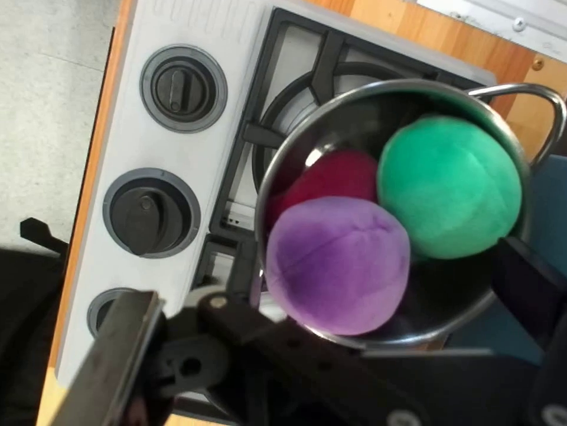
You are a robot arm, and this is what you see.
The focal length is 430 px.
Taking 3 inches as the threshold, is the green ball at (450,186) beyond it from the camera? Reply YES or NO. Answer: YES.
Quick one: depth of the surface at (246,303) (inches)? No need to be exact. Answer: About 4 inches.
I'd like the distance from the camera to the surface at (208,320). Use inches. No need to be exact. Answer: About 4 inches.
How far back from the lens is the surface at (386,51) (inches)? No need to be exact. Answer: About 9 inches.
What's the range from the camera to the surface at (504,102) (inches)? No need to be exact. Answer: About 10 inches.
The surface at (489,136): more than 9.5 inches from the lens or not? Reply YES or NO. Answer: NO.
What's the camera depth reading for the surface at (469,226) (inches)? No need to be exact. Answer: About 6 inches.
